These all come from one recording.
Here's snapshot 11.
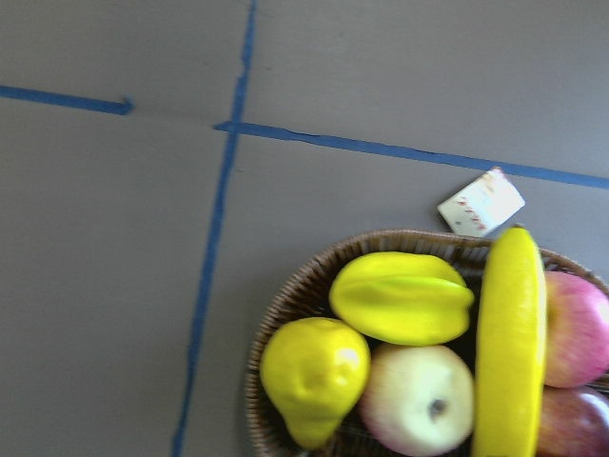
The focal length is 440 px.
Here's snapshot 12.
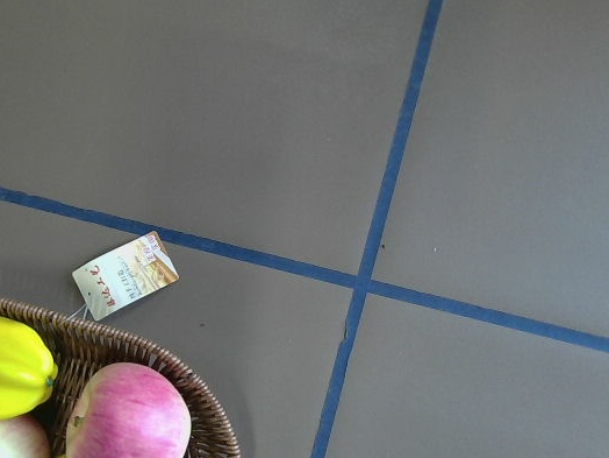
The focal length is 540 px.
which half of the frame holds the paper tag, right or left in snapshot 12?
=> left
